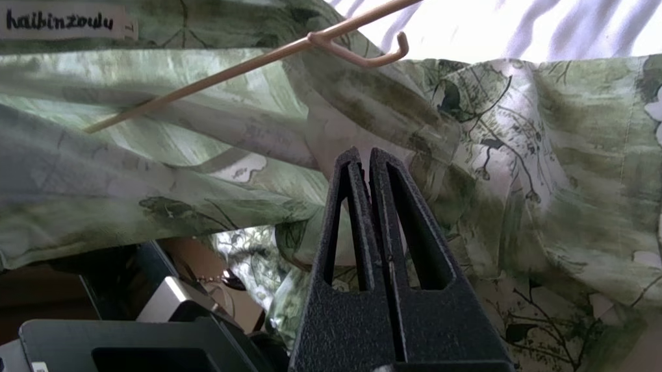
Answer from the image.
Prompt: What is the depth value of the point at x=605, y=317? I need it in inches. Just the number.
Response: 10.8

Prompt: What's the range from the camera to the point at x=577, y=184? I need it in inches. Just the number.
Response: 11.2

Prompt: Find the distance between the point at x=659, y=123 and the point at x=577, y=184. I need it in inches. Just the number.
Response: 2.5

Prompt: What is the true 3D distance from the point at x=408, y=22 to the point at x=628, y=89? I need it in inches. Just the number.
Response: 8.2

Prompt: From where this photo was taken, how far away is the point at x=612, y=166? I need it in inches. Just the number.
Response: 11.0

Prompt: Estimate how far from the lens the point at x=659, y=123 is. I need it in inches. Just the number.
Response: 10.5

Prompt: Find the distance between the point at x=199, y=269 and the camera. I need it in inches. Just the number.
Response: 27.5

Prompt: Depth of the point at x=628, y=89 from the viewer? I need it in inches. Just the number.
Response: 11.0

